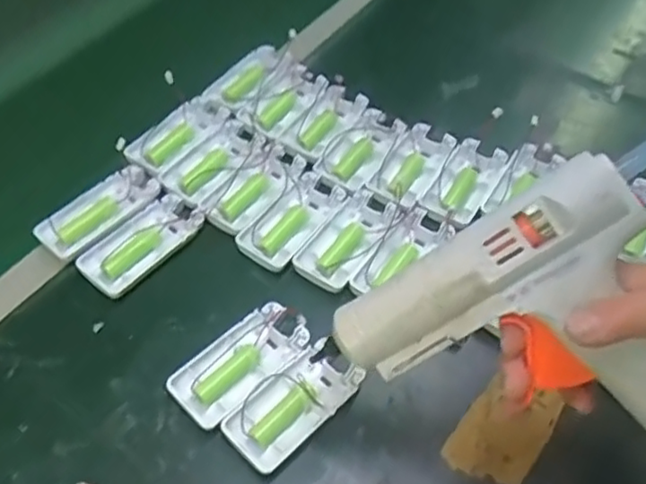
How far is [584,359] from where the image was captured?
0.343m

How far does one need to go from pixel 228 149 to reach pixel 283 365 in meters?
0.227

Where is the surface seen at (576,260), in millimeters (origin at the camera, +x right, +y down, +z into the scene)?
(126, 9, 325)

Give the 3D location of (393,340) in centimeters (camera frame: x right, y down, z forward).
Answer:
(3.9, 5.4, 36.2)

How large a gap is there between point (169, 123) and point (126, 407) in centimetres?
26.8

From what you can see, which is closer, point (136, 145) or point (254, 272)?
point (254, 272)

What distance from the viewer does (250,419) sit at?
42.2 centimetres

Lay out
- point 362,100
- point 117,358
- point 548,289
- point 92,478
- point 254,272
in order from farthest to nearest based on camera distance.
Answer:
1. point 362,100
2. point 254,272
3. point 117,358
4. point 92,478
5. point 548,289

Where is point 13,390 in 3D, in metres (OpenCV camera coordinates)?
(-0.206, 0.099, 0.434)

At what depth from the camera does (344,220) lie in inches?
21.02

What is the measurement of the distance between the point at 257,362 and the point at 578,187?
0.771ft

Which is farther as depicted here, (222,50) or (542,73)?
(222,50)

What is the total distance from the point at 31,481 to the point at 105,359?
0.087 meters

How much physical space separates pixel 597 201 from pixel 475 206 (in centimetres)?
22.0

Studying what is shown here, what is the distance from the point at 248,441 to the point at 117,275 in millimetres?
166

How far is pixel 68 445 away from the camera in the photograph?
1.358 ft

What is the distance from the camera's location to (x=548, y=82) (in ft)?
2.206

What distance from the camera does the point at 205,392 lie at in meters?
0.424

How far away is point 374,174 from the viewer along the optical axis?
22.11 inches

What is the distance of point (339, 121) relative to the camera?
0.615m

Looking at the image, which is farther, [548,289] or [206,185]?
[206,185]

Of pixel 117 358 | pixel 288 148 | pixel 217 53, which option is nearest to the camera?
pixel 117 358

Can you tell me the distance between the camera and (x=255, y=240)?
510mm
